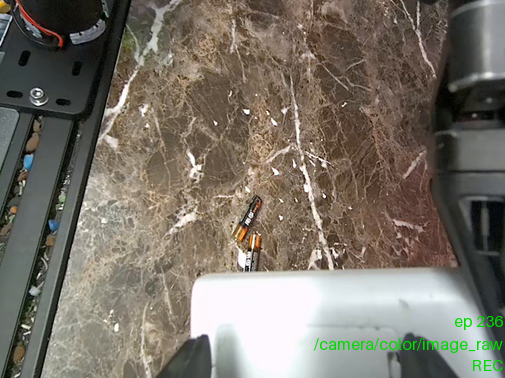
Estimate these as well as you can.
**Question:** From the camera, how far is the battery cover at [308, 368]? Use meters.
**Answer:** It's roughly 0.104 meters from the lens.

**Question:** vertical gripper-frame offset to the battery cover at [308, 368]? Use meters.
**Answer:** I'd say 0.012 meters down.

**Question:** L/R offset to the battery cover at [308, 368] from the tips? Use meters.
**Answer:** Estimate: 0.003 meters right.

